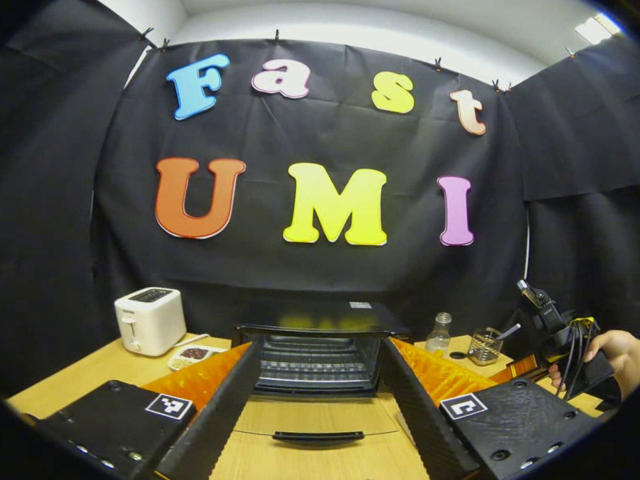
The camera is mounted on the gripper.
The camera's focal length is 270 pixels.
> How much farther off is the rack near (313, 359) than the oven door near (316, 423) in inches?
7.1 in
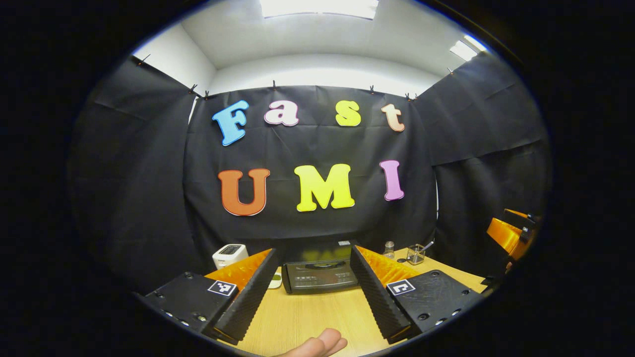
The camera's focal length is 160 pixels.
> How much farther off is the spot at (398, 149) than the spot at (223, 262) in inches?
18.5 in
